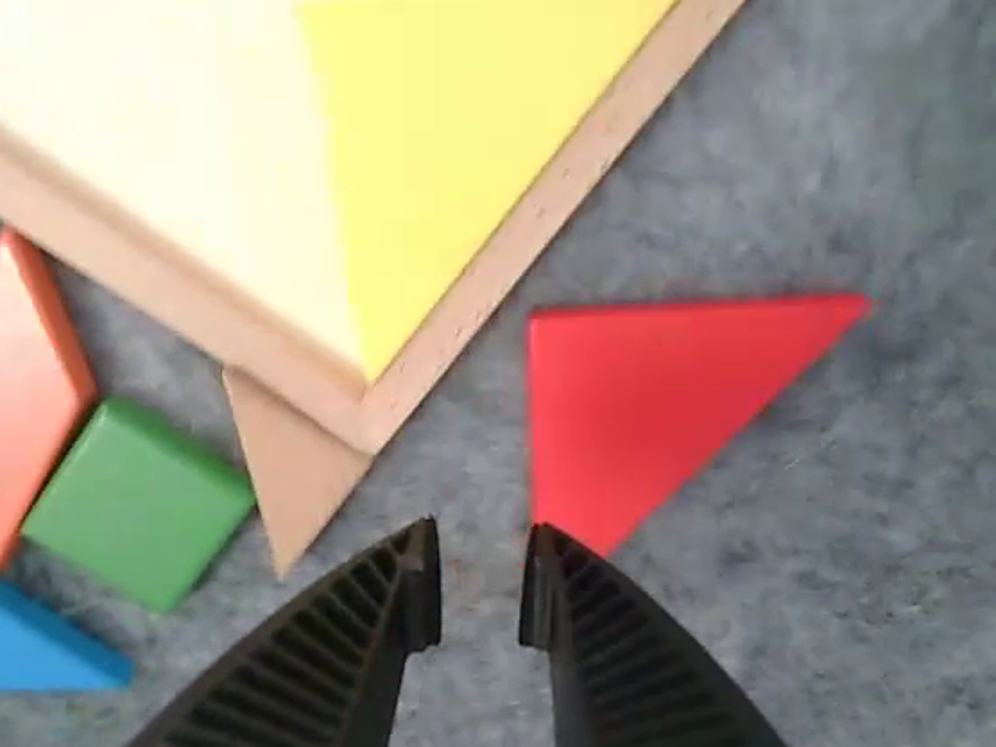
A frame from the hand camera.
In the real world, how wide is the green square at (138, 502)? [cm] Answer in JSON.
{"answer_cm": 3.6}
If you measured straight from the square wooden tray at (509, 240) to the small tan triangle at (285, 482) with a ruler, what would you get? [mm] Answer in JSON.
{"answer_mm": 67}
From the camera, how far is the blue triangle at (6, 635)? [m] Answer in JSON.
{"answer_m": 0.177}
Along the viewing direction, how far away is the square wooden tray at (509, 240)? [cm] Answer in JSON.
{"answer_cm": 15.3}
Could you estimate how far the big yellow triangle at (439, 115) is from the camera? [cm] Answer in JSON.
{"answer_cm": 14.7}
